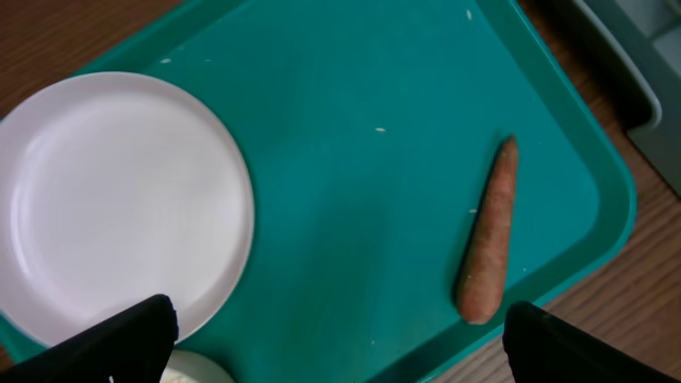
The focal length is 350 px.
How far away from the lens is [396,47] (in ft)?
0.803

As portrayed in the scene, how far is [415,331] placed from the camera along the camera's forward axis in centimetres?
24.3

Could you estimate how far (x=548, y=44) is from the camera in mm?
247

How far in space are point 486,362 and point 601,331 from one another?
86 millimetres

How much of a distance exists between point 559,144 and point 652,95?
5.6cm

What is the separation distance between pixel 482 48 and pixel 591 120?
0.088 m

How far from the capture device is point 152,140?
23.9 centimetres

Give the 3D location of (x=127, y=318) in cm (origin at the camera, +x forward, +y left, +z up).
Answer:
(7.6, 4.7, -2.8)

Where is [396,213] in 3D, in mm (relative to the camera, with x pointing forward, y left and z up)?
(243, -38, -15)

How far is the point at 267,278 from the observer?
244mm

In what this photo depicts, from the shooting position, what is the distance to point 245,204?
0.232m

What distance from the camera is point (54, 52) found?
0.248 metres

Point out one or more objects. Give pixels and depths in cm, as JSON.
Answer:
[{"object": "carrot", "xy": [490, 239], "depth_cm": 22.2}, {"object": "white plate", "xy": [106, 202], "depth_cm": 24.1}]

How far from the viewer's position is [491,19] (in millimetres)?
244

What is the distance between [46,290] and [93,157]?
97mm
